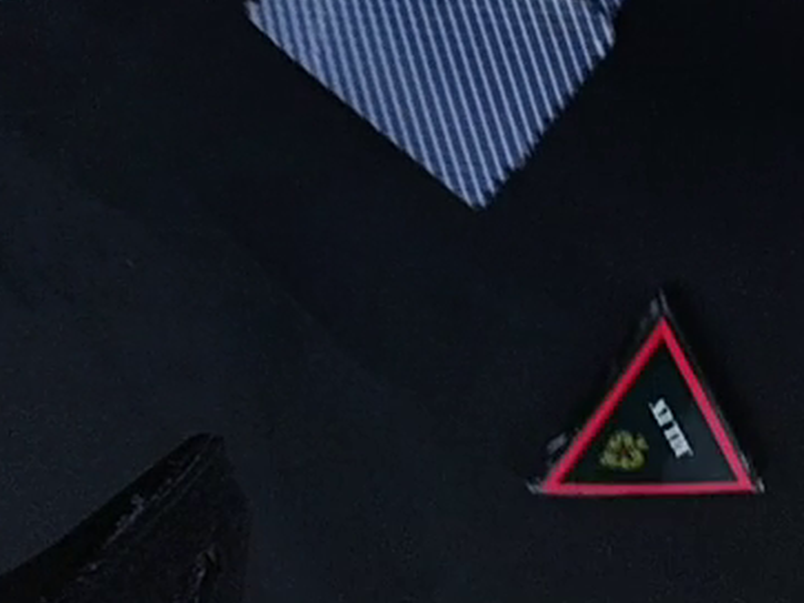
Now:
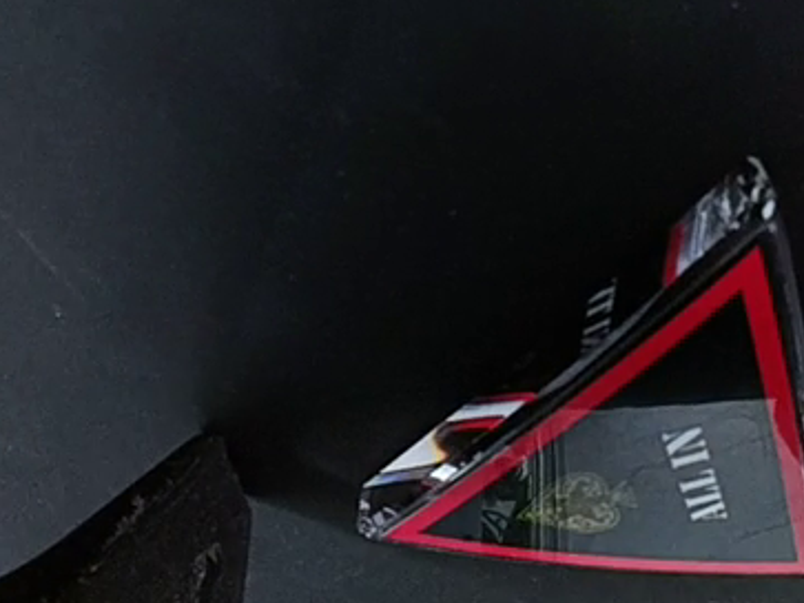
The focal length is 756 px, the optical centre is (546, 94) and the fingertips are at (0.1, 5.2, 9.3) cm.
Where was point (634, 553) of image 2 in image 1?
[655, 478]
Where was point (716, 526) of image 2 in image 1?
[689, 460]
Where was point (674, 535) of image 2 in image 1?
[671, 466]
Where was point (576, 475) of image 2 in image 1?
[619, 433]
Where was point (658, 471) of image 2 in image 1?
[650, 425]
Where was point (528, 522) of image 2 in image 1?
[599, 464]
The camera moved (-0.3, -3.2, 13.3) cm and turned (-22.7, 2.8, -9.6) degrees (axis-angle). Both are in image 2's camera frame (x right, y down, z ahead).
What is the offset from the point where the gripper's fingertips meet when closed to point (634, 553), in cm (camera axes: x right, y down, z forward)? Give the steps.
Match in image 1: (655, 478)
Lens distortion: large, but it has little effect on this depth
With the camera's turn undone = (655, 478) rotated by (22.7, -2.8, 9.6) degrees = (573, 158)
Parallax in y = 158 - 553 = -395 px
Pixels from centre = 158 - 94 = 64 px
Depth = (focal length * move down - pixels from centre * move ahead) / parallax = (756 * (-3.2) - 64 * 13.3) / (-395) = (-2419.2 - 851.2) / (-395) = -3270.4 / (-395) = 8.3 cm
Right of the camera: about 1.1 cm
Down from the camera: about 5.8 cm
From the fingertips = (right, down, depth) - fingertips = (1.1, 5.8, 8.3) - (0.1, 5.2, 9.3) = (1.0, 0.6, -1.0) cm
Between the fingers? yes
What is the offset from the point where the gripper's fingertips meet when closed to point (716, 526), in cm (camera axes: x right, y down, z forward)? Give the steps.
Match in image 1: (689, 460)
Lens distortion: large, but it has little effect on this depth
With the camera's turn undone = (689, 460) rotated by (22.7, -2.8, 9.6) degrees = (606, 149)
Parallax in y = 149 - 526 = -377 px
Pixels from centre = 149 - 94 = 55 px
Depth = (focal length * move down - pixels from centre * move ahead) / parallax = (756 * (-3.2) - 55 * 13.3) / (-377) = (-2419.2 - 731.5) / (-377) = -3150.7 / (-377) = 8.4 cm
Right of the camera: about 2.2 cm
Down from the camera: about 5.5 cm
From the fingertips = (right, down, depth) - fingertips = (2.2, 5.5, 8.4) - (0.1, 5.2, 9.3) = (2.1, 0.3, -0.9) cm
Between the fingers? maybe
